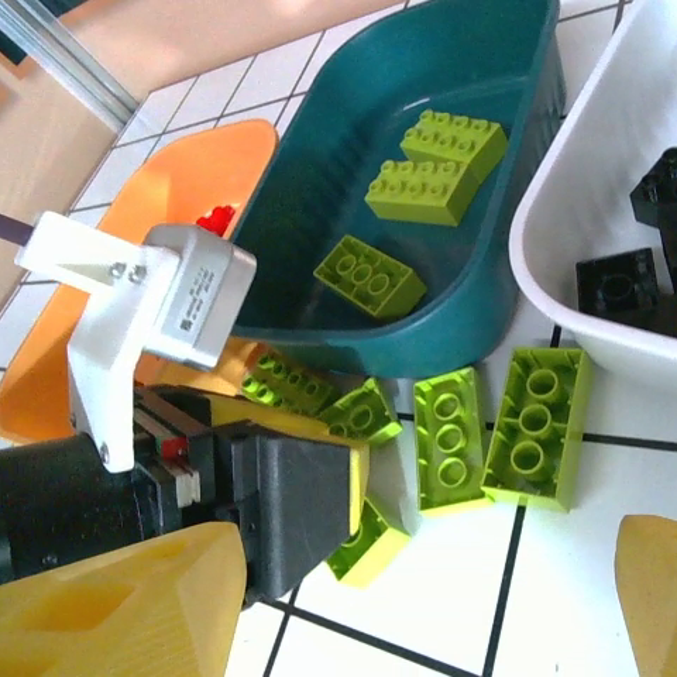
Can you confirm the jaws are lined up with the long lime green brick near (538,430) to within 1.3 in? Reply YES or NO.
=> NO
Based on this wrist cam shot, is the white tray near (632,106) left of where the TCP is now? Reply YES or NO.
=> NO
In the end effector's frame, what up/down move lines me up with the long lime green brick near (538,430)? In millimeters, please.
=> Go 65 mm down.
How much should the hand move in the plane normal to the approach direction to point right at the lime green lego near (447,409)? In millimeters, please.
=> Go 13 mm right and 72 mm down.
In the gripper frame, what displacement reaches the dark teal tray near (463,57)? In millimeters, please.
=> It's 29 mm right, 79 mm up and 343 mm forward.
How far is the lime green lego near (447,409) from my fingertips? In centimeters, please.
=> 17.0 cm in a straight line.
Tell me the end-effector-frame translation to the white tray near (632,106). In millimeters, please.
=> The fingertips will meet the white tray near (632,106) after a gripper-frame move of 102 mm right, 56 mm up and 222 mm forward.
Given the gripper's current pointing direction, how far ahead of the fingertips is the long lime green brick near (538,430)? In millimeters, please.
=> 126 mm ahead.
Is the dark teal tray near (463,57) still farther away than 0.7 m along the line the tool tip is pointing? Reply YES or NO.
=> NO
